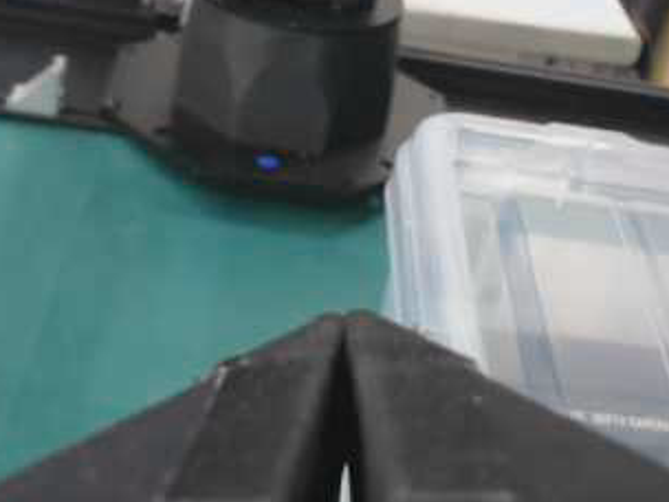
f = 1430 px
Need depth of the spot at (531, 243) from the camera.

20.2 inches

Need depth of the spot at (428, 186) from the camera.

18.9 inches

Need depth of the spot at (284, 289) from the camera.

23.6 inches

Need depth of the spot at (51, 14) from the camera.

31.4 inches

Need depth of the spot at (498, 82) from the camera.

31.3 inches

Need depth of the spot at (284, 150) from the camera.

25.4 inches

